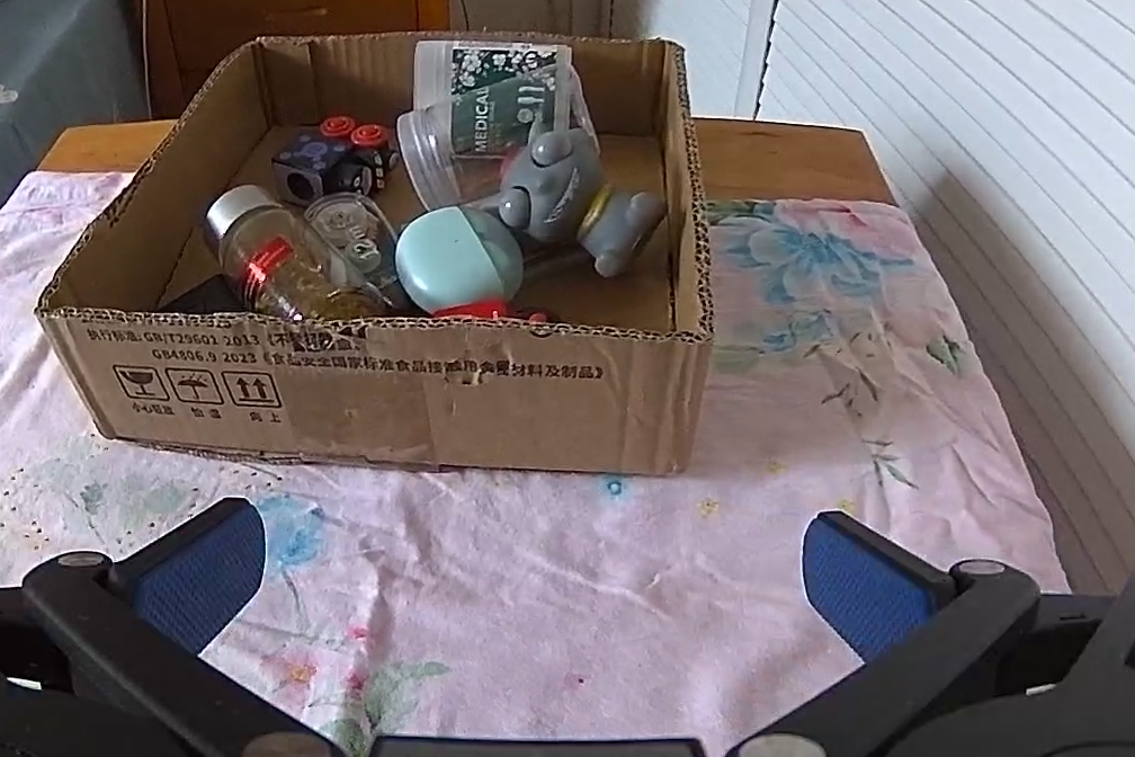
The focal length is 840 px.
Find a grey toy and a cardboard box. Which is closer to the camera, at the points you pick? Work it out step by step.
Grey toy: pixel (555, 198), depth ≈ 34.6 cm
Cardboard box: pixel (606, 386), depth ≈ 28.4 cm
Depths: 28.4 < 34.6
Answer: cardboard box
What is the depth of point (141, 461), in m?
0.326
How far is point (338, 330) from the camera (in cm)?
27.5
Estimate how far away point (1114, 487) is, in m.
0.408
